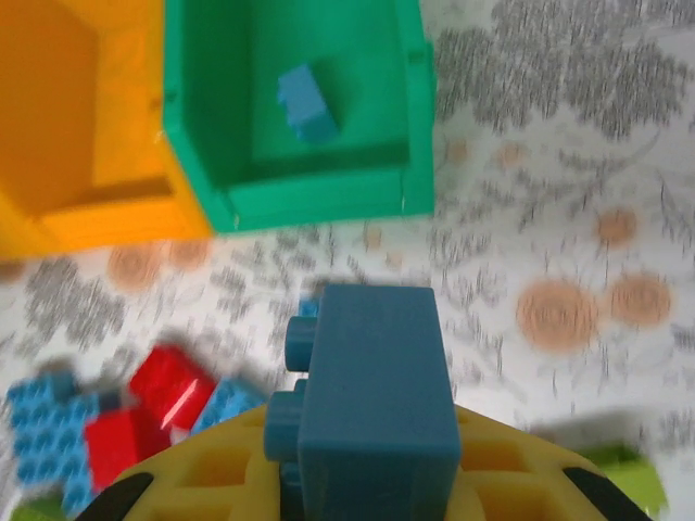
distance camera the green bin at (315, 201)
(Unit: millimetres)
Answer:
Approximately 223 mm
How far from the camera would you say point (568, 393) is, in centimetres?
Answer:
Approximately 21.5 cm
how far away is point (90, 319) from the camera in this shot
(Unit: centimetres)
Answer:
Approximately 28.4 cm
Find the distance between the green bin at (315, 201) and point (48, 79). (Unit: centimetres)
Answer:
Approximately 19.6 cm
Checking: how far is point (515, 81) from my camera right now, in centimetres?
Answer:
Approximately 24.1 cm
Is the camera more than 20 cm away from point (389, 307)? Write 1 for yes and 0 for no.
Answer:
0
